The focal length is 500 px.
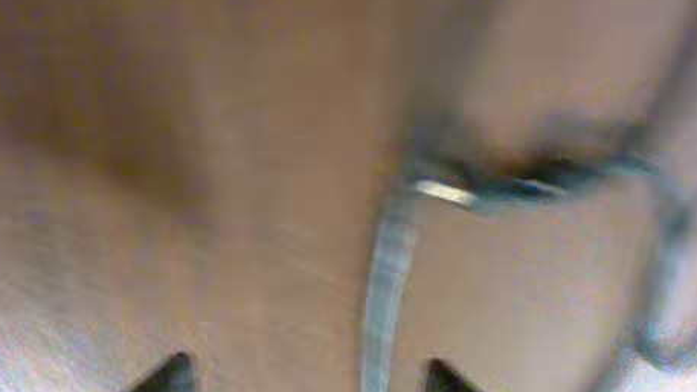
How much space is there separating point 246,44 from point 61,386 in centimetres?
8.5

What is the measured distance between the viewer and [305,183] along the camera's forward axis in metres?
0.124

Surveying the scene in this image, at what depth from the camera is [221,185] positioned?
11.1cm

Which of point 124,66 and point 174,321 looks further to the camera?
point 174,321

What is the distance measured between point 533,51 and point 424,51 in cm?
4.3

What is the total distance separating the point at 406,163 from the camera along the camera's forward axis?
14.0 centimetres

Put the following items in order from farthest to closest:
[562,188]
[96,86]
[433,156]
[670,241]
[670,241] > [562,188] > [433,156] > [96,86]

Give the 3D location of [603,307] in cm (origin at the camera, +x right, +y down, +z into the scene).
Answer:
(11.7, 5.2, 23.4)

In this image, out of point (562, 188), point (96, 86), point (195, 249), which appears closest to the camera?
point (96, 86)

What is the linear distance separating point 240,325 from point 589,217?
14.7cm

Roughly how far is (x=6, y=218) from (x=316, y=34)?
0.243 ft

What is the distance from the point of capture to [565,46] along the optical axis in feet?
0.531

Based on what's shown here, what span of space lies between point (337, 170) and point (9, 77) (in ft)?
0.241

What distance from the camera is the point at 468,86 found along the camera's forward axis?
0.144 m

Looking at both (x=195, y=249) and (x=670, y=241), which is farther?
(x=670, y=241)

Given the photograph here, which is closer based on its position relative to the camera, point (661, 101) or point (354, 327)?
point (354, 327)

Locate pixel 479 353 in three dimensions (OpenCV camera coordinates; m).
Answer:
(0.050, 0.060, 0.191)

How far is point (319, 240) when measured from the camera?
0.432 ft

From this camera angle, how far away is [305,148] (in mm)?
121

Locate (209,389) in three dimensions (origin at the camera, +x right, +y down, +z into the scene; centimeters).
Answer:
(-3.7, 5.1, 12.7)

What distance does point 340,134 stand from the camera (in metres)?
0.125

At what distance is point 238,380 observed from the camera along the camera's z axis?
131 mm

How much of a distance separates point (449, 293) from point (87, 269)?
0.372 feet
